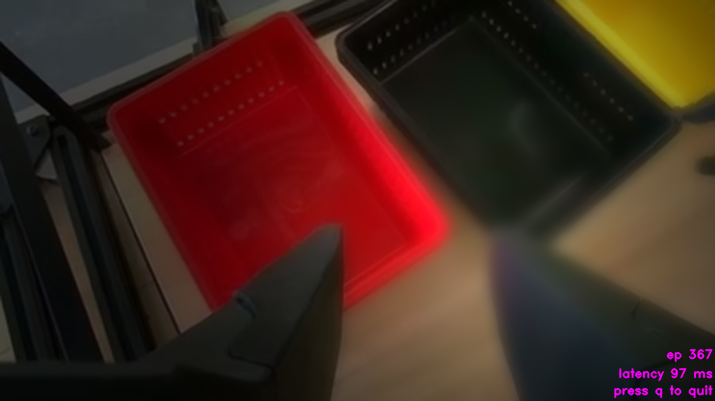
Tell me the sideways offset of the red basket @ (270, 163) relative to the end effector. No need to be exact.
Left by 77mm
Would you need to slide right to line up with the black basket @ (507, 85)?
Yes
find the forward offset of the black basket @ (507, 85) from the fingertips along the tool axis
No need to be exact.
280mm
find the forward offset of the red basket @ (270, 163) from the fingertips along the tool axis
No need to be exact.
238mm
